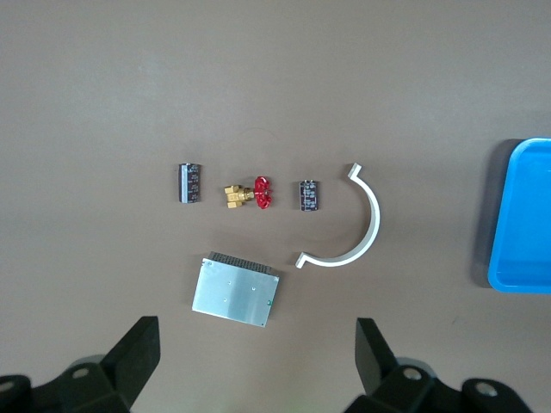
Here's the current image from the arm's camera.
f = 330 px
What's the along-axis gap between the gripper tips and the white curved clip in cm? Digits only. 40
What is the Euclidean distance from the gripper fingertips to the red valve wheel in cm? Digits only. 37
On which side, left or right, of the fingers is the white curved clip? right
